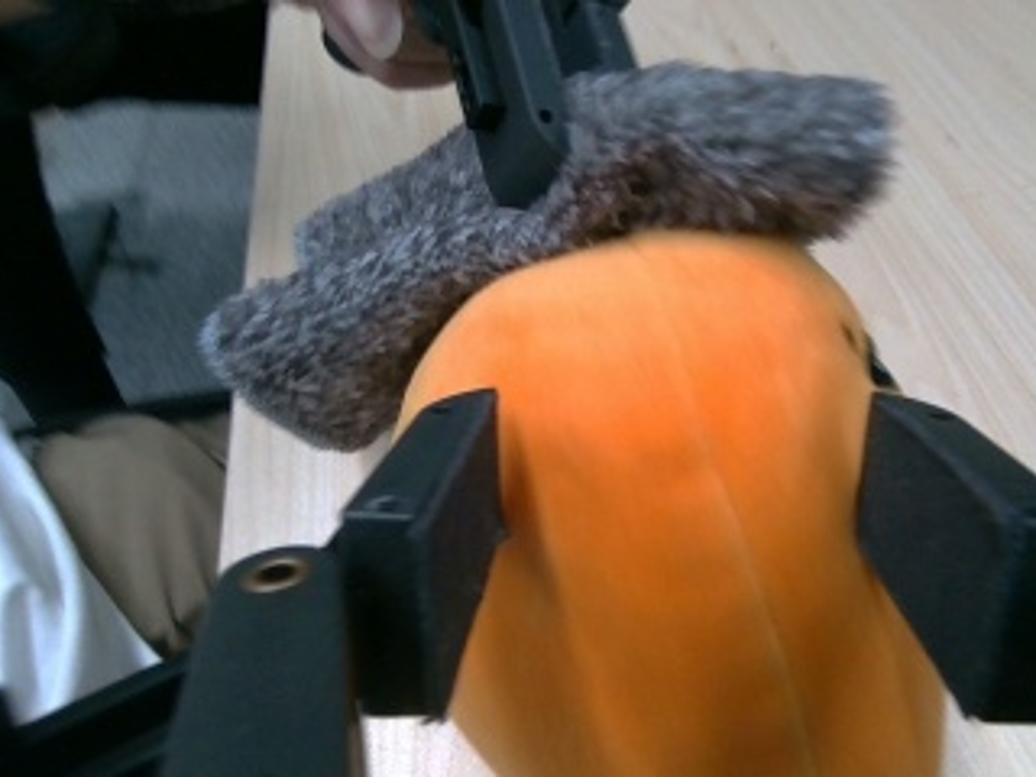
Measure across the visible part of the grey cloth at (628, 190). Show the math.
True size ~ 13.8 cm
Edge pixels: (217, 373), (868, 84)
Size in the image = sqrt((868 - 217)**2 + (373 - 84)**2) = 712 px
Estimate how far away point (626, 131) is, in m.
0.12
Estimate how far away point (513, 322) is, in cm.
10.1
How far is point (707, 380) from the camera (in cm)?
9.2
